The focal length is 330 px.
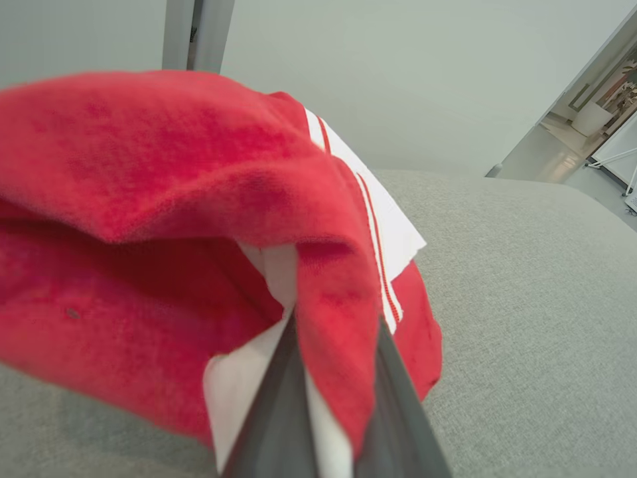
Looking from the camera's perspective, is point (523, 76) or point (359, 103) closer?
point (359, 103)

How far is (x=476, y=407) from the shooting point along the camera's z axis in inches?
7.82

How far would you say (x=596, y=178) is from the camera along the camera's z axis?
2769 millimetres

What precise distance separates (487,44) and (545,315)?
0.63 meters

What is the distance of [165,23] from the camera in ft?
1.38

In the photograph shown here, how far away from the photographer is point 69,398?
14.8cm

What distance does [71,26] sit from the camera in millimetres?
379

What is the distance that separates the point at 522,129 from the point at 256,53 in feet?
2.84

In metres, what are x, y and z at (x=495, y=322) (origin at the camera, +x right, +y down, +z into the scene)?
(0.142, 0.068, 0.257)

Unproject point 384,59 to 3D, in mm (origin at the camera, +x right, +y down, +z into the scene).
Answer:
(123, -334, 596)

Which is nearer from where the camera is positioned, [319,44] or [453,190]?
[453,190]

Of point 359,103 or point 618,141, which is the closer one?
point 359,103

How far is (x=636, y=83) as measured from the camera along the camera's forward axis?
309.0cm

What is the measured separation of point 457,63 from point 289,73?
0.38 meters

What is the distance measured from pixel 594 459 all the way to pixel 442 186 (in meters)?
0.31

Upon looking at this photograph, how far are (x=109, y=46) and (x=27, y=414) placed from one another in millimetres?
445

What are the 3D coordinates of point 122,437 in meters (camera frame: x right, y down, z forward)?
(-0.086, 0.087, 0.141)

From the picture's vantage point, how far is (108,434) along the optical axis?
0.14 metres

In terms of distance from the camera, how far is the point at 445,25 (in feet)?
1.95

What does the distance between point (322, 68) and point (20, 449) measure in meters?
0.59

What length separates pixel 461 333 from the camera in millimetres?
237

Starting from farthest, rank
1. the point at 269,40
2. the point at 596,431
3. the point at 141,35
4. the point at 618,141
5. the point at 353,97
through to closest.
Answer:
the point at 618,141 → the point at 353,97 → the point at 269,40 → the point at 141,35 → the point at 596,431

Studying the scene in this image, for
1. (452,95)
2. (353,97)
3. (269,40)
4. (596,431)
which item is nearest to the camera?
(596,431)
